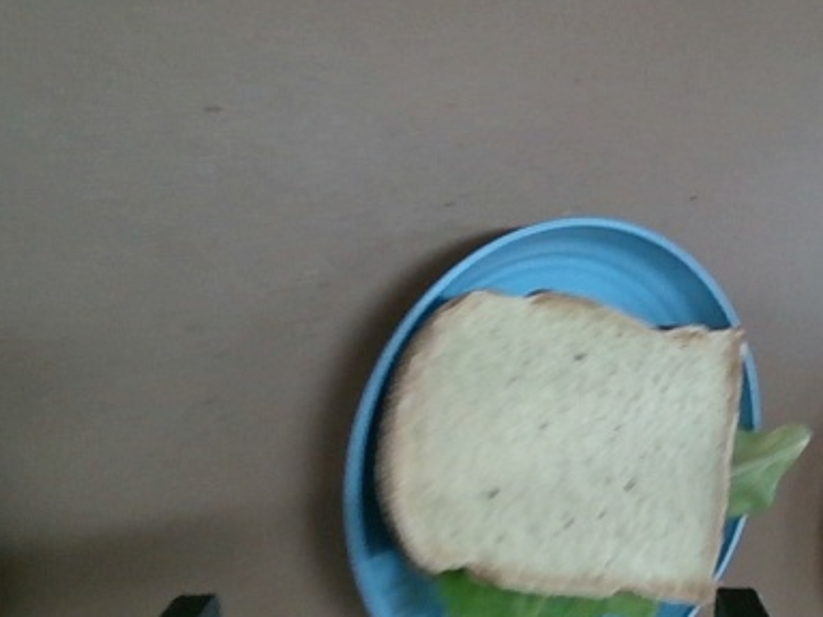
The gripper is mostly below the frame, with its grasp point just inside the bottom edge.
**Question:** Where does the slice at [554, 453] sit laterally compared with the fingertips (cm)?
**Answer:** The lateral offset of the slice at [554, 453] from the gripper fingertips is 2.1 cm to the right.

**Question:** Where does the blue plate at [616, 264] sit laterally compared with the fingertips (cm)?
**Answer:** The lateral offset of the blue plate at [616, 264] from the gripper fingertips is 4.9 cm to the right.

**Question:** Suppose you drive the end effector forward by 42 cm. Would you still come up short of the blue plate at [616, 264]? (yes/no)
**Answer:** No.

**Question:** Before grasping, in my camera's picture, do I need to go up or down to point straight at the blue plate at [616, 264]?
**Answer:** Pointing the TCP at the blue plate at [616, 264] means moving it in the image up.

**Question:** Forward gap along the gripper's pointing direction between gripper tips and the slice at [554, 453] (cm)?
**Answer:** Along where the gripper points, the separation between its tips and the slice at [554, 453] is 16.2 cm.

